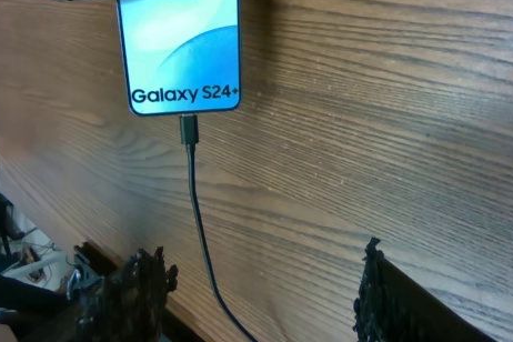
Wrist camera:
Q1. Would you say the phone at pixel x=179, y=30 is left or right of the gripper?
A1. In the photo, the phone at pixel x=179, y=30 is found to the left of the gripper.

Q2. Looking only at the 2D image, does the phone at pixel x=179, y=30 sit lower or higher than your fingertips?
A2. The phone at pixel x=179, y=30 is higher in the 2D image.

